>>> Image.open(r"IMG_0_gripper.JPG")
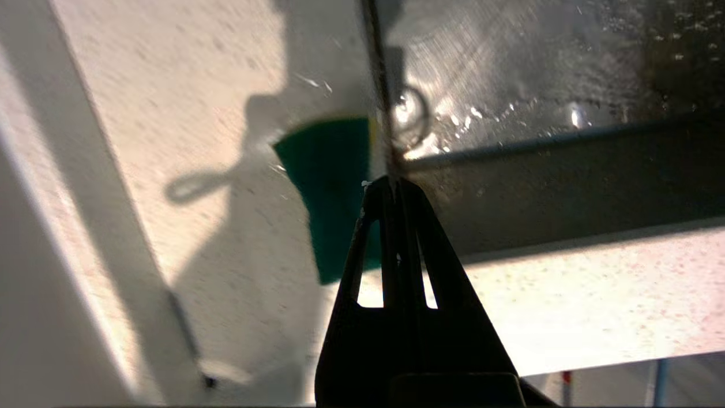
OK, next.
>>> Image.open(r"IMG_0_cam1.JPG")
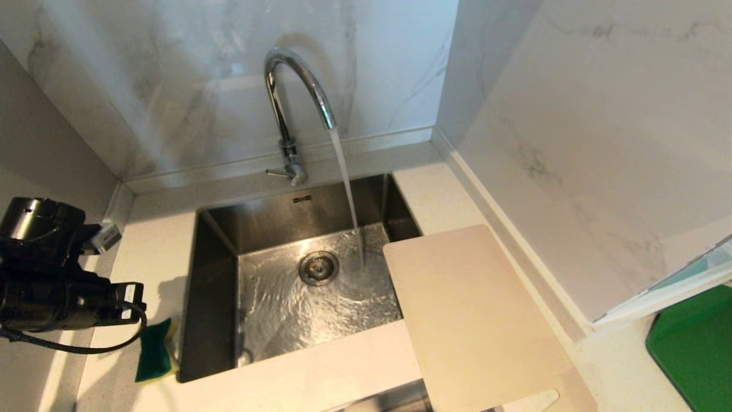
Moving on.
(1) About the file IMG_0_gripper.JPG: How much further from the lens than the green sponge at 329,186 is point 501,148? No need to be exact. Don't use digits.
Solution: Twenty-one centimetres
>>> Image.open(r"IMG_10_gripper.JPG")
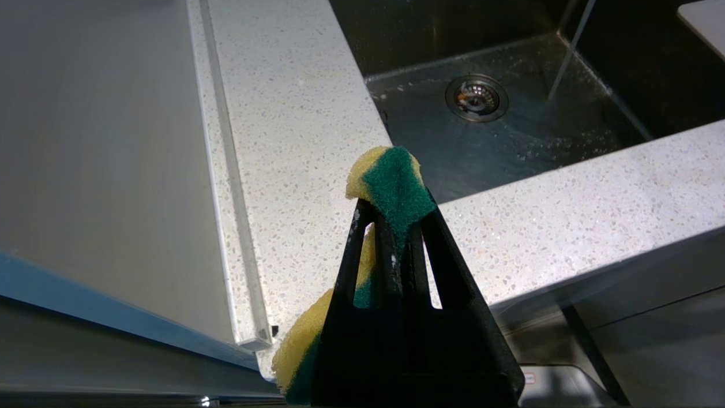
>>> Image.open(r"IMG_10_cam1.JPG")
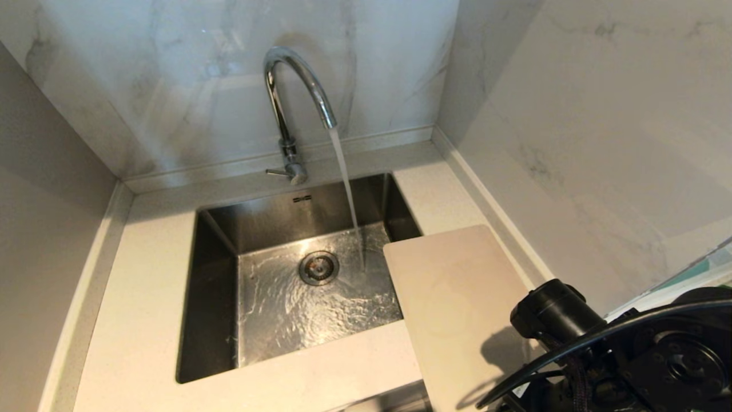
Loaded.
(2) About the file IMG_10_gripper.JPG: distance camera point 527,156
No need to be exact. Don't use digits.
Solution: Sixty-two centimetres
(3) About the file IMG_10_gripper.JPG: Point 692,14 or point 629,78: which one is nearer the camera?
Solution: Point 692,14
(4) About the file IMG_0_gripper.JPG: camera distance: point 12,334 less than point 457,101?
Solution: Yes
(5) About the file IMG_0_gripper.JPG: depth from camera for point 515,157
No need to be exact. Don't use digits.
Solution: Forty-one centimetres
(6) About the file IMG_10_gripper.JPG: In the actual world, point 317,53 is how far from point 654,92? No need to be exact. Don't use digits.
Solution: Fifty-five centimetres
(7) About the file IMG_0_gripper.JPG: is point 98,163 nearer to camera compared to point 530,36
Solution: Yes
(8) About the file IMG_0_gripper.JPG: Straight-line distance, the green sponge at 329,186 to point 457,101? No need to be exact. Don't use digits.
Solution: Twenty-five centimetres
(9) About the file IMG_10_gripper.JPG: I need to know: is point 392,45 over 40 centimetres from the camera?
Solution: Yes
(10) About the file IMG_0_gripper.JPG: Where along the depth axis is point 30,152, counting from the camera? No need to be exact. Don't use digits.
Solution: Eighteen centimetres
